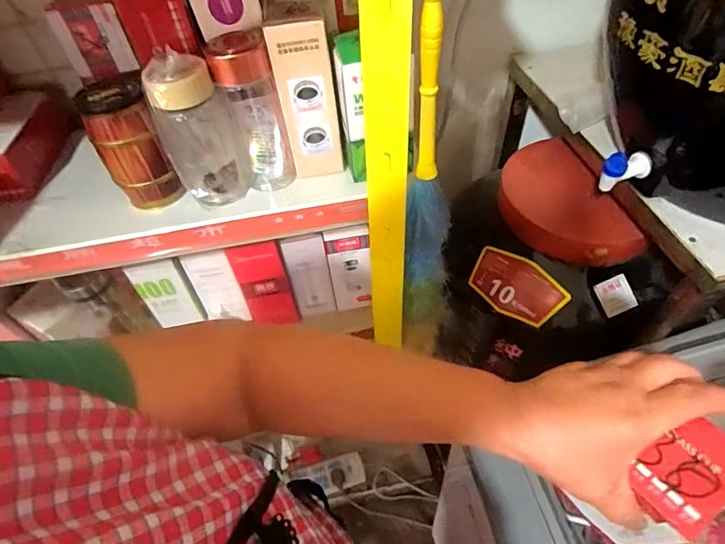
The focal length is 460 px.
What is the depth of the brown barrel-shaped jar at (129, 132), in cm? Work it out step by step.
Edge pixels: (102, 79), (154, 209)
Physical span ≈ 16.5 cm
Apparent span = √((154 − 102)² + (209 − 79)²) = 140 px
Depth = focal length × physical span / apparent span = 460 × 16.5 / 140 = 54.2 cm
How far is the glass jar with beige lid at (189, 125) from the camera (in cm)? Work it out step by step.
Edge pixels: (164, 48), (225, 205)
Physical span ≈ 19.4 cm
Apparent span = √((225 − 164)² + (205 − 48)²) = 168 px
Depth = focal length × physical span / apparent span = 460 × 19.4 / 168 = 53.1 cm
